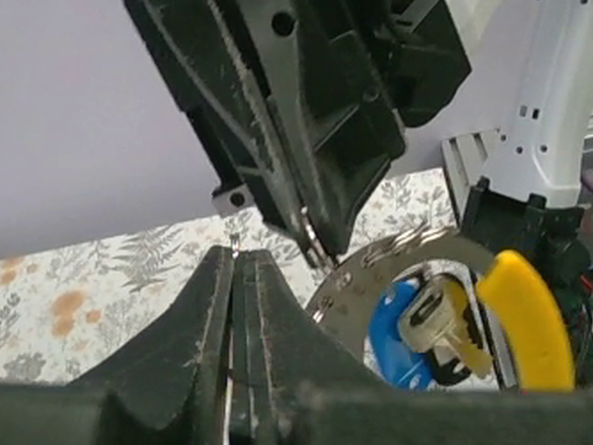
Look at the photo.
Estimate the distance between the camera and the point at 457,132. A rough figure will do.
89 cm
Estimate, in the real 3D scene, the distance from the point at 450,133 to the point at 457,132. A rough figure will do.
1 cm
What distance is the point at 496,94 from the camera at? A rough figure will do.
86 cm
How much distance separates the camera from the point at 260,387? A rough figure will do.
8 cm
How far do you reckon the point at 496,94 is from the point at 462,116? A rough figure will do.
5 cm
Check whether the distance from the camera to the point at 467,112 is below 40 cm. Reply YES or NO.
NO
